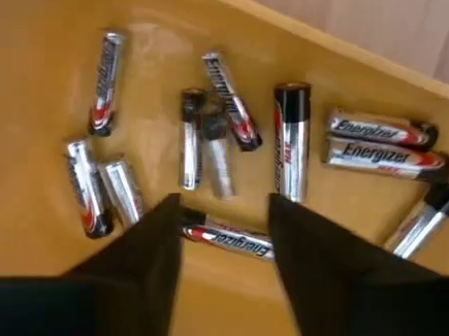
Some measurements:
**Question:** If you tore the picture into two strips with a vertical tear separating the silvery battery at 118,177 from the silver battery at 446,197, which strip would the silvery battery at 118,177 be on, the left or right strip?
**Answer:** left

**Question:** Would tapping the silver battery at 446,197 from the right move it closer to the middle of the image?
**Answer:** yes

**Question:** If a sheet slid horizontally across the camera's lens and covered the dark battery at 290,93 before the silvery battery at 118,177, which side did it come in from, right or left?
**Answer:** right

